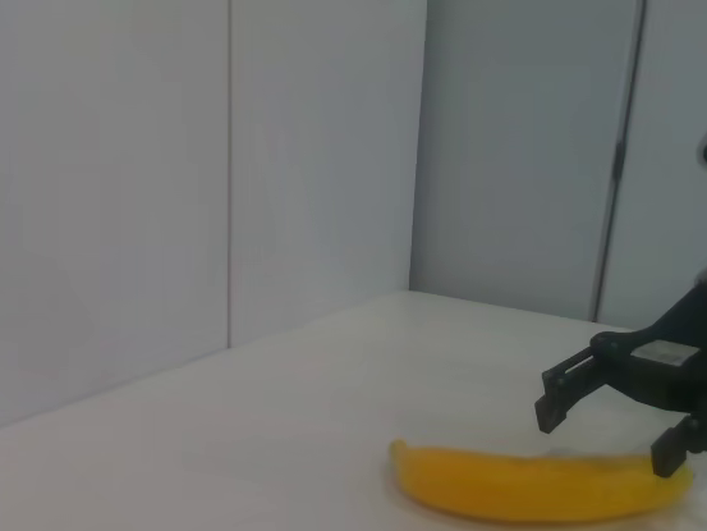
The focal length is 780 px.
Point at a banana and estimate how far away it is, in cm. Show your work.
Pixel: (510, 489)
Edge pixels: (395, 478), (683, 495)
Apparent size = sqrt((683 - 395)^2 + (495 - 478)^2) = 289 px
True size ≈ 17.5 cm
Distance = focal length * true size / apparent size = 780 * 17.5 / 289 = 47.2 cm
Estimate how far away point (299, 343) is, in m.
0.767
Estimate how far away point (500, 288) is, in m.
0.959
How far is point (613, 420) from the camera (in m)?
0.608
